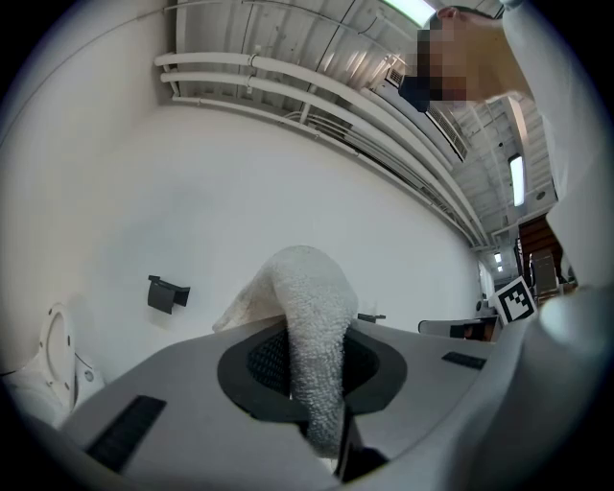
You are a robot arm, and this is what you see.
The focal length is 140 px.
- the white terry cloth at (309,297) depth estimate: 8.2 centimeters
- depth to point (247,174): 91.7 centimeters
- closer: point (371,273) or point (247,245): point (247,245)
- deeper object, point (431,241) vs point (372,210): point (431,241)
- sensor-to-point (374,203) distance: 130.1 centimeters
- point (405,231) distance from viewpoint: 137.5 centimeters
